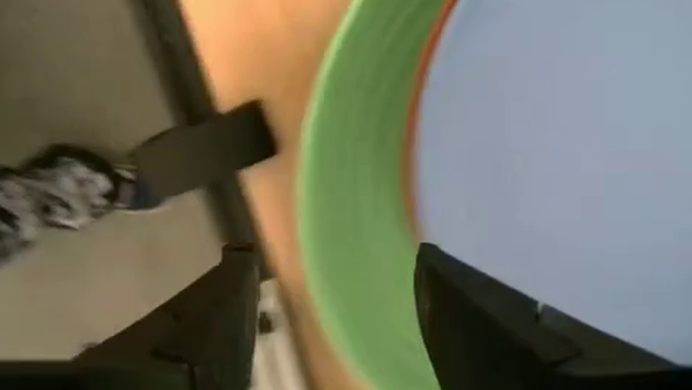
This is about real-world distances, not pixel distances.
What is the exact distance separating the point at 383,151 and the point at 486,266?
0.071 metres

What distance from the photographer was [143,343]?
60mm

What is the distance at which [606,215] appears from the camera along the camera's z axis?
222 millimetres

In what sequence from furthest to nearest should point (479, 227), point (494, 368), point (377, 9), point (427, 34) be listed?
point (479, 227)
point (427, 34)
point (377, 9)
point (494, 368)

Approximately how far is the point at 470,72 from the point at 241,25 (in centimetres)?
9.2

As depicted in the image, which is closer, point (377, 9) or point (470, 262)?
point (377, 9)

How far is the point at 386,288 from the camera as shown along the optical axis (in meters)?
0.190

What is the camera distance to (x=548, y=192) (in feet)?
0.701

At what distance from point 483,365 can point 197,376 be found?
4.6 cm

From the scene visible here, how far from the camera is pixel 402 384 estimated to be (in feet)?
0.599

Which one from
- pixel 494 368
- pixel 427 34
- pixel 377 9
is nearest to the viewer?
pixel 494 368

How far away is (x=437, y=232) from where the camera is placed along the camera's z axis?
7.94 inches

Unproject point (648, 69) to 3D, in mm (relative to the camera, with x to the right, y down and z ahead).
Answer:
(126, -53, 208)

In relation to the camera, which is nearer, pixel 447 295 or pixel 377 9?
pixel 447 295

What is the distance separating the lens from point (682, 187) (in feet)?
0.739

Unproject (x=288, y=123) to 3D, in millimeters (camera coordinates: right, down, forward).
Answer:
(-24, -30, 194)

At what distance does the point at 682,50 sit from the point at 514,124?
0.077 m

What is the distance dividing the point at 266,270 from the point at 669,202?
182 mm

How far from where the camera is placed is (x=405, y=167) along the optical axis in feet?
0.636

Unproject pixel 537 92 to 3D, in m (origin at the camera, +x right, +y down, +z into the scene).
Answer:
(0.078, -0.042, 0.200)

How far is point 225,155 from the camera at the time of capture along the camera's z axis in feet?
0.613

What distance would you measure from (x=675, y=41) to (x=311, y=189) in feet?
0.547
